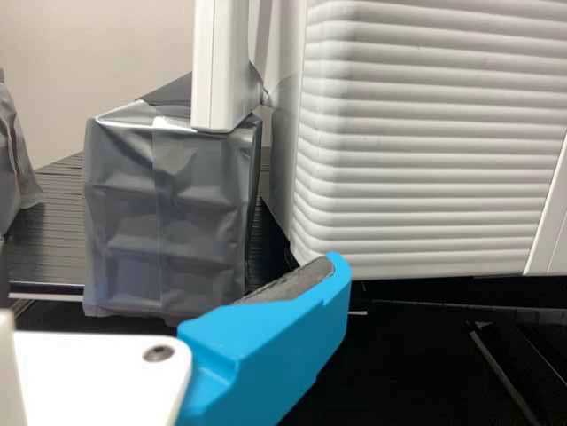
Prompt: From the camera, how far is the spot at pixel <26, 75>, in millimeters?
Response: 931 mm

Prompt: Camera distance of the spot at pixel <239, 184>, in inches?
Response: 7.9 in

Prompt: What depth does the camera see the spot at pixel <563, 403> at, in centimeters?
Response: 35.2 cm

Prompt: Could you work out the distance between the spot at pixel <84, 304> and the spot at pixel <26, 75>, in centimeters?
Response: 93.8 cm

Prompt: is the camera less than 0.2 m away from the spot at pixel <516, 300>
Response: no

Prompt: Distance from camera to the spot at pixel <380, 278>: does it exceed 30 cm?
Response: no

